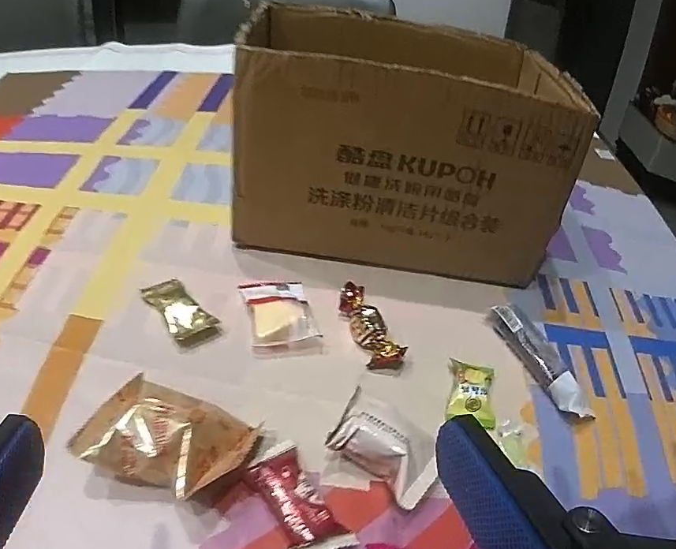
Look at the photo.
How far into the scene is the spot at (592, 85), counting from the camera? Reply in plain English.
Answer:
Somewhere near 2.636 m.
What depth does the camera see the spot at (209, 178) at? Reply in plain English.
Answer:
It's about 0.415 m away.
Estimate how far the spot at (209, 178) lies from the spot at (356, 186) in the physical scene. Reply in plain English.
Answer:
0.167 m or so.
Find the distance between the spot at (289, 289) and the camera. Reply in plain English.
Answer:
About 0.328 m from the camera.
